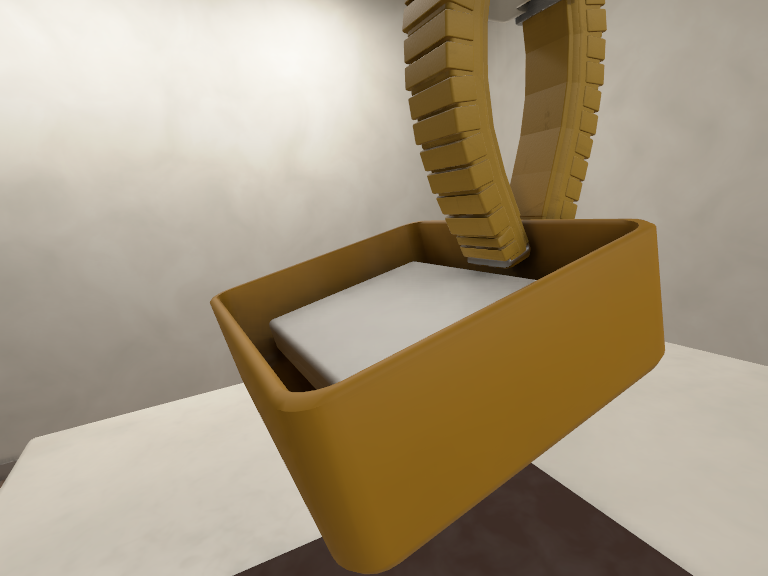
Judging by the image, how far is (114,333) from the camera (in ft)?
6.951

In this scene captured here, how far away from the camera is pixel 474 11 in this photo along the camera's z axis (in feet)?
0.511

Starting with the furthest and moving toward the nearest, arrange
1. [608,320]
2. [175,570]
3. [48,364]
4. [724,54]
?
[48,364] → [724,54] → [175,570] → [608,320]

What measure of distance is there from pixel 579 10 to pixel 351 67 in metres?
2.647

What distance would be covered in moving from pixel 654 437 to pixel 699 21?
80.43 inches

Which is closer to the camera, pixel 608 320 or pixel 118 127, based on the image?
pixel 608 320

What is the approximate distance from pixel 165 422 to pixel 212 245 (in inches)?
63.35

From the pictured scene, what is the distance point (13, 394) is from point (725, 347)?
3384 mm

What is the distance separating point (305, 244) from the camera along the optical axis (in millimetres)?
2530

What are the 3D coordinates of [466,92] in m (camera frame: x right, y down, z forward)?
(0.032, -0.076, 0.159)

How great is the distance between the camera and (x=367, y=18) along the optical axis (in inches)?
98.88

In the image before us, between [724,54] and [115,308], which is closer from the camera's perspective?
[724,54]

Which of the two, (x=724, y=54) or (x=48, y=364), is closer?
(x=724, y=54)

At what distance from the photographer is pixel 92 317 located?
2.064 m

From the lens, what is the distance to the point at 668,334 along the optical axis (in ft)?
6.985

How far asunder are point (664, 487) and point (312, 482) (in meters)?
0.643

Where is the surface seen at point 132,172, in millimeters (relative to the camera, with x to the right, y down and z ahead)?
(-1266, -581, 2056)

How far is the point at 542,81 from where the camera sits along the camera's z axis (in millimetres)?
199

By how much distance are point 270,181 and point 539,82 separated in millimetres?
2357

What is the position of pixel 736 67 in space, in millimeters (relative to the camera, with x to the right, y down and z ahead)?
(1474, -922, 1709)

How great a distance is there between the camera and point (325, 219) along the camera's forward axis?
2.568 m

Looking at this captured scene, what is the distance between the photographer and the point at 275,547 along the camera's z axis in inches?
19.90

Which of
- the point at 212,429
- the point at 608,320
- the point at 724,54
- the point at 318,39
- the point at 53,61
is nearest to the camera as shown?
the point at 608,320
